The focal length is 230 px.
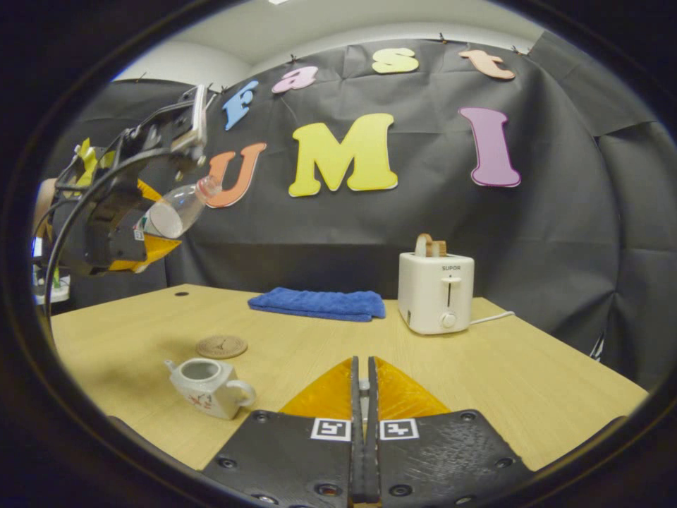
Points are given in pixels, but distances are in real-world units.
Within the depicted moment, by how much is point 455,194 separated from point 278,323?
605 mm

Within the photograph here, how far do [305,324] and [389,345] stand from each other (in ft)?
0.666

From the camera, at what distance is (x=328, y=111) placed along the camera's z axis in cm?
72.8

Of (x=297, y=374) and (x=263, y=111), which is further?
(x=263, y=111)

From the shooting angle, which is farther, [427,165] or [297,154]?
[297,154]

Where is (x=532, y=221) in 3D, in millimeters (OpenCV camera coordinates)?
(568, -128, 510)

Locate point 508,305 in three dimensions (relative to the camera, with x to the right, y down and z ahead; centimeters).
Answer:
(51.8, 16.6, 55.6)

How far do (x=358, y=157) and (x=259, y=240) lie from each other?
46.1 centimetres

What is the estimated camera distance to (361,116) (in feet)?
2.234

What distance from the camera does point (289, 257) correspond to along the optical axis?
77.1 cm

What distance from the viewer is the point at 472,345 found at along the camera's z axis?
33.2 cm

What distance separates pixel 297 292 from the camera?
73.4cm

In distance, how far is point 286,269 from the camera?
0.781 metres

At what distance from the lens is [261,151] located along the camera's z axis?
0.834m

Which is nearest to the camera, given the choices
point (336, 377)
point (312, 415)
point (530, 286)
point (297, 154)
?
point (312, 415)

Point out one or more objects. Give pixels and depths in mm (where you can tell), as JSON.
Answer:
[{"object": "folded blue towel", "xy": [318, 303], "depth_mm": 625}, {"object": "round coaster", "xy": [221, 346], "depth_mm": 342}, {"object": "table", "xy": [547, 381]}, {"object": "bottle", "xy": [177, 210]}, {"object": "white teapot", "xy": [209, 386], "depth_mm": 146}, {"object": "white toaster", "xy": [435, 293], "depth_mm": 395}]

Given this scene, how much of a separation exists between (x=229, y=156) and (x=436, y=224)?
91.3cm

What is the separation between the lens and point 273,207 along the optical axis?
2.606 feet
